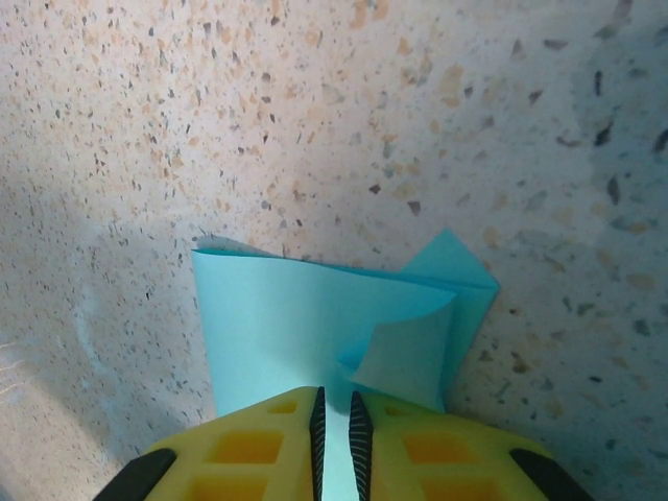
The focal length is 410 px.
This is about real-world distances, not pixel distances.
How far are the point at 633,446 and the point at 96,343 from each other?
0.19 metres

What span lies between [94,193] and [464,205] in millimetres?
131

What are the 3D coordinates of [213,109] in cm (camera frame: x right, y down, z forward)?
(-2.9, -3.5, 9.7)

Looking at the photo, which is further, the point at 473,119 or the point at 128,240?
the point at 128,240

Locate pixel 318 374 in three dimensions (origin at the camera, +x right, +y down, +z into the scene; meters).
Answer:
(-0.004, 0.028, 0.097)

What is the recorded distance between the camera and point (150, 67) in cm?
10.6

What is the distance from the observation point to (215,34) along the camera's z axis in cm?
9.0

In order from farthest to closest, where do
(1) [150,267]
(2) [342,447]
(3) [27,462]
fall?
(3) [27,462], (1) [150,267], (2) [342,447]

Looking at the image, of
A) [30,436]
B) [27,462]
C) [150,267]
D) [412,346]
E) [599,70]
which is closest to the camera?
[599,70]

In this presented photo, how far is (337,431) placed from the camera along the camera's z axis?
0.324 ft

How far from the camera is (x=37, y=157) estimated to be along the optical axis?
165mm

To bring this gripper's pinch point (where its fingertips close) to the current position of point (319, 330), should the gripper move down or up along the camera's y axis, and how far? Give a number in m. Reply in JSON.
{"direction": "up", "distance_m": 0.017}

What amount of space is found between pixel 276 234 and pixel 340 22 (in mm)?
46

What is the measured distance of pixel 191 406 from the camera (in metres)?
0.14

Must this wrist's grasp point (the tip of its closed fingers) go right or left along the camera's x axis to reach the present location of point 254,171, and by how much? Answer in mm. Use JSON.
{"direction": "left", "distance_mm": 20}

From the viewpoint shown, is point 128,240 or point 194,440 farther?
point 128,240

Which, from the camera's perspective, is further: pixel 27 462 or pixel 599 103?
pixel 27 462

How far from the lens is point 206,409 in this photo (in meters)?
0.14

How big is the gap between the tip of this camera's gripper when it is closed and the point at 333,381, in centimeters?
0.6

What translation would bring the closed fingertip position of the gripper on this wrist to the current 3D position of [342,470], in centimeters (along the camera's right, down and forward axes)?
(0.0, 1.9, 0.9)

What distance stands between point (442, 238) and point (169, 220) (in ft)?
0.27

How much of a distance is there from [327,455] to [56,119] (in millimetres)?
146

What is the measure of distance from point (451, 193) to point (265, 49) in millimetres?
49

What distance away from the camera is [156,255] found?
129 mm

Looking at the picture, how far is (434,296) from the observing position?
2.88 inches

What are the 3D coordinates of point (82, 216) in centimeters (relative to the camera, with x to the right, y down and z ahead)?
(-9.6, -1.4, 15.4)

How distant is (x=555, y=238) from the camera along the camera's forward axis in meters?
0.06
